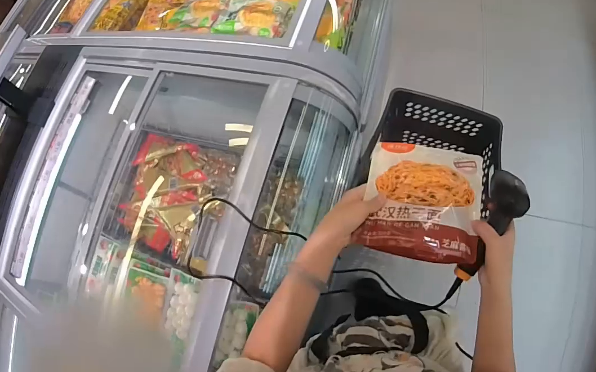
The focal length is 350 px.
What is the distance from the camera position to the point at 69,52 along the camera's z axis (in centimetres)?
84.3

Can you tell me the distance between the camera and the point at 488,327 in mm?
372

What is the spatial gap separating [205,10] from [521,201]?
115.1cm

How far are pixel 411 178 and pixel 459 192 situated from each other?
0.074m

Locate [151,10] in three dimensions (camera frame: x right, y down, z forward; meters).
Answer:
(-0.655, -0.747, 1.274)

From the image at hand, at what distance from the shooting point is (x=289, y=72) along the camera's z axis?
2.215 ft

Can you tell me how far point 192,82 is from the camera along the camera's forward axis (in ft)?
2.504

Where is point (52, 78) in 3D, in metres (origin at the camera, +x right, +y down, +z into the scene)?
(-0.765, -0.309, 0.833)

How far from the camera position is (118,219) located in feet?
3.614

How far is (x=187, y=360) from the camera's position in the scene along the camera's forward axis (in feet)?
1.832

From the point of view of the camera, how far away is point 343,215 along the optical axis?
455 millimetres

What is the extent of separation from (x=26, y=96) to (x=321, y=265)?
0.899 metres

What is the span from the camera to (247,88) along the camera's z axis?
708 mm

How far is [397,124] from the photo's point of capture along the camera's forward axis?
3.928 ft

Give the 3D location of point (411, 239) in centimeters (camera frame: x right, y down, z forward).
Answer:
(14.4, 7.0, 42.2)

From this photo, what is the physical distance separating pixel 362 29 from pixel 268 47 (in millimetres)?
376

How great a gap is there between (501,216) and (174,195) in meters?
0.964
